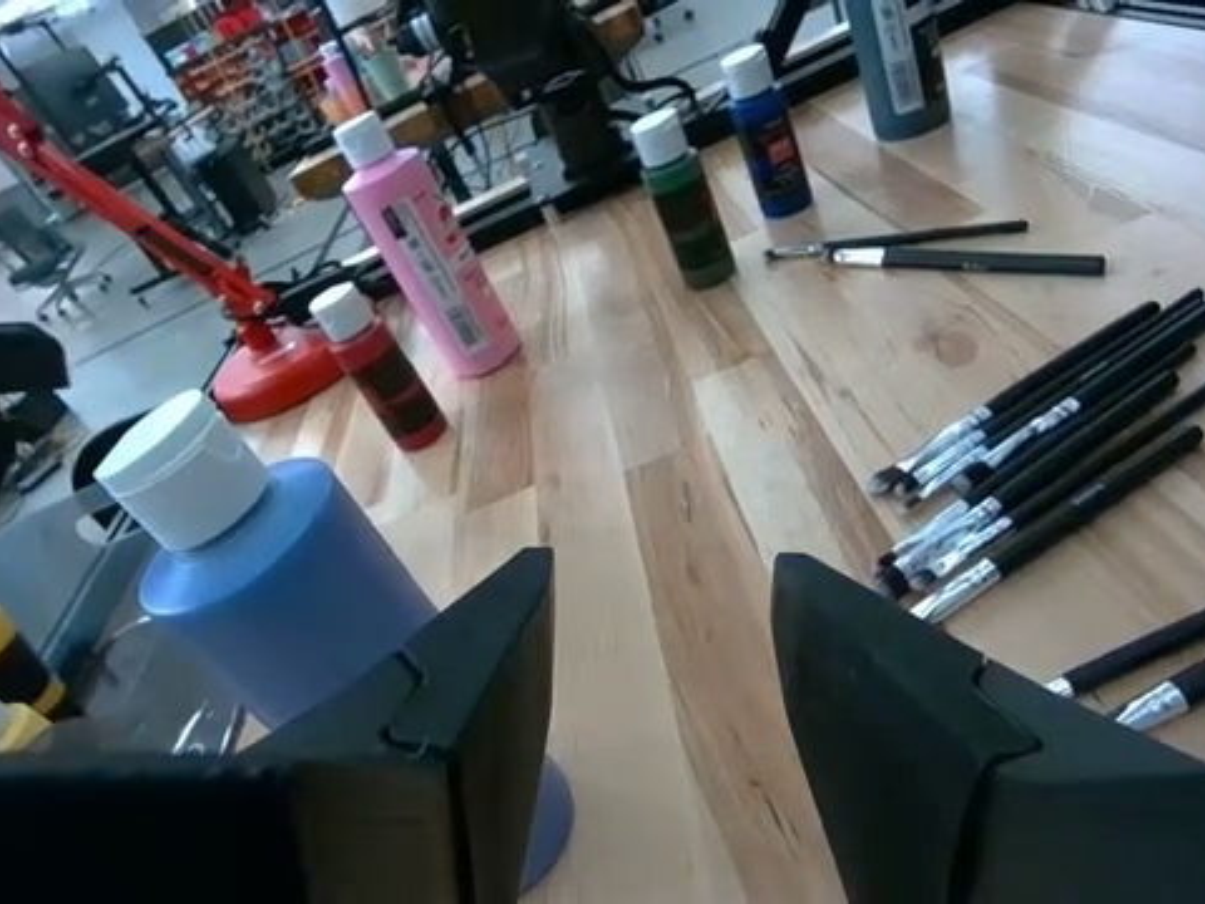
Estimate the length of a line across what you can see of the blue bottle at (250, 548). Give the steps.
True span ≈ 4.5 cm
Edges: (158, 619), (335, 483)
Span in the image = √((335 - 158)² + (619 - 483)²) = 223 px
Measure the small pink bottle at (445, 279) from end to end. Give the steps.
True span ≈ 16.3 cm
Edges: (352, 122), (498, 368)
Span in the image = √((498 - 352)² + (368 - 122)²) = 286 px
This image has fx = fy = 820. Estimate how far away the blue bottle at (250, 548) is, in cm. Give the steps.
Depth = focal length · true span / span in the image = 820 · 4.5 / 223 = 16.5 cm
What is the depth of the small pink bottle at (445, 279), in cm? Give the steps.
Depth = focal length · true span / span in the image = 820 · 16.3 / 286 = 46.7 cm
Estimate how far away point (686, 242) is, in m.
0.474
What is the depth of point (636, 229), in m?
0.609
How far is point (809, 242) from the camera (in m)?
0.479
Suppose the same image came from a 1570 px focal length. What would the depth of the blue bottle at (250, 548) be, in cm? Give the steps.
Depth = focal length · true span / span in the image = 1570 · 4.5 / 223 = 31.7 cm
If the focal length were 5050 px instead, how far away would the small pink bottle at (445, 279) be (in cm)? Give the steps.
Depth = focal length · true span / span in the image = 5050 · 16.3 / 286 = 287.8 cm
